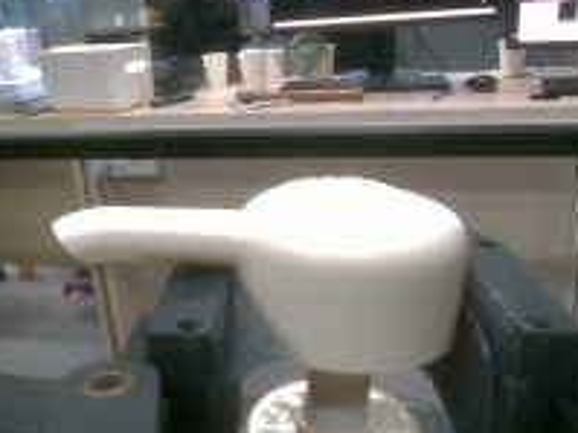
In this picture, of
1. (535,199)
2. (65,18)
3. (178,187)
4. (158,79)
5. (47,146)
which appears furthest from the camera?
(65,18)

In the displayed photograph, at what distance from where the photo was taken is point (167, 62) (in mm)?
1817

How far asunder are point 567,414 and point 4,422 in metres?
1.76

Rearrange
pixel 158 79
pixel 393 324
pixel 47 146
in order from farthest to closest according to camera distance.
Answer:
pixel 158 79 → pixel 47 146 → pixel 393 324

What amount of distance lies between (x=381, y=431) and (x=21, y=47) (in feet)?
6.34

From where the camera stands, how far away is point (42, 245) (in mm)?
1668

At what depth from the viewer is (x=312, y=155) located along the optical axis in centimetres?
97.1

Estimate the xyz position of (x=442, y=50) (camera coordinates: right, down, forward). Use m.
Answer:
(0.443, -0.475, 1.836)

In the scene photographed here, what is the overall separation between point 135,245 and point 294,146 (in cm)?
89.5

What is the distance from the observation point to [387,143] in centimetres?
95.4

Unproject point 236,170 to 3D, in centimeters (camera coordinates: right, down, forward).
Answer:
(-12.4, -11.0, 151.0)

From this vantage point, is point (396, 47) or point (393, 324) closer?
point (393, 324)

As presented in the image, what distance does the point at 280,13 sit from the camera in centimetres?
172.6

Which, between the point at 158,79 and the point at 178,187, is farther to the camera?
the point at 158,79

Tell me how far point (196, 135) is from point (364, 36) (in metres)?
0.95

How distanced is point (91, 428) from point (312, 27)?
175.1cm

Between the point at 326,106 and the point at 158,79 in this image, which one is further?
the point at 158,79

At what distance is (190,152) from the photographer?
3.242ft

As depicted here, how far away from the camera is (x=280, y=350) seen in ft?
0.29

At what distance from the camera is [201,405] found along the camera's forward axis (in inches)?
2.98

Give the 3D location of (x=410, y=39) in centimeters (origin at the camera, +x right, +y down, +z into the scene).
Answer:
(35.4, -51.4, 185.5)

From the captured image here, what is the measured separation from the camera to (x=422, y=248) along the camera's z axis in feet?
0.27

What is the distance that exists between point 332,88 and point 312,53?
0.21 meters
